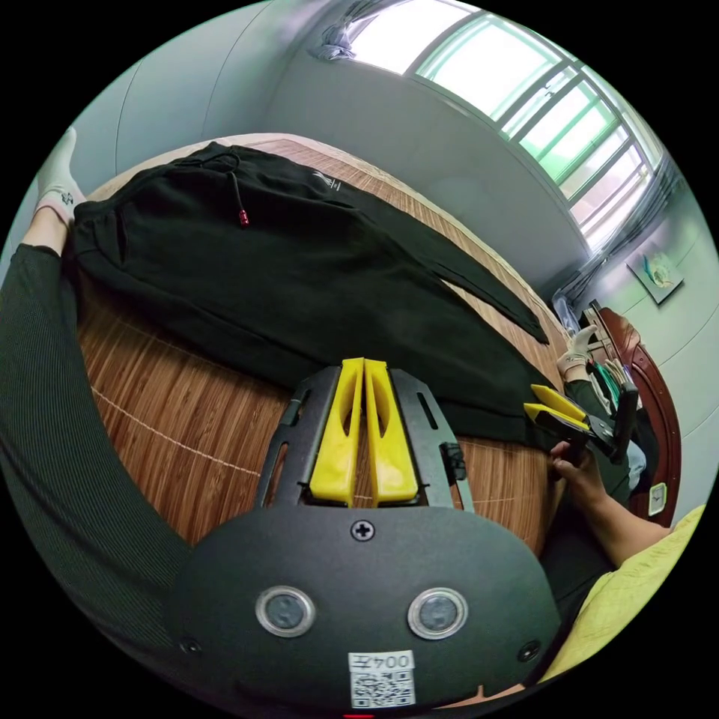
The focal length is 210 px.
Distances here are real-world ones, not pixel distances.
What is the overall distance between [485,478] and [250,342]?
0.297 metres

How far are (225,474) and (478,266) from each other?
761mm

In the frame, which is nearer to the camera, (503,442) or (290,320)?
(290,320)

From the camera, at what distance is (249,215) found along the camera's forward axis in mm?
208

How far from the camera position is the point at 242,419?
0.462 ft

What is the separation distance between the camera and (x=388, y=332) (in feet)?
0.772

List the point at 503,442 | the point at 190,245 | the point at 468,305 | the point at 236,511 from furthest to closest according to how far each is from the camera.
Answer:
the point at 468,305
the point at 503,442
the point at 190,245
the point at 236,511

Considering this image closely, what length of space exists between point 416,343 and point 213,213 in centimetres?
31.3

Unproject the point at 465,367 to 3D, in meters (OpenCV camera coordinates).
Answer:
(0.141, 0.001, 0.269)

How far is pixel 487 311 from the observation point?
1.419 feet

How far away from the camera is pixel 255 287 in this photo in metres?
0.182

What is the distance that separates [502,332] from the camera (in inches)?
16.74

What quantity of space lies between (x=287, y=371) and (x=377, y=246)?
24.1 centimetres

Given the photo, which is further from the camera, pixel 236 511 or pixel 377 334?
pixel 377 334

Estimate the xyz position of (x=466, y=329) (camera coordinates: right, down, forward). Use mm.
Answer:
(175, -61, 324)

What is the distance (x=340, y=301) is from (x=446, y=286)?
22.8 centimetres

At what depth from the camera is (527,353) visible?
1.514 feet

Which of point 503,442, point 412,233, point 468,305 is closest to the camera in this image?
point 503,442

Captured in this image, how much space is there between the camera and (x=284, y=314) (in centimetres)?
18.7

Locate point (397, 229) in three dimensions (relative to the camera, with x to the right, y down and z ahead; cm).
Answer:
(7.7, -30.4, 40.6)

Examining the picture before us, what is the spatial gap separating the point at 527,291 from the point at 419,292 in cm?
102.8

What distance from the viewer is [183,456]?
11.1cm

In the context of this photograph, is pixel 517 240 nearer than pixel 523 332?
No
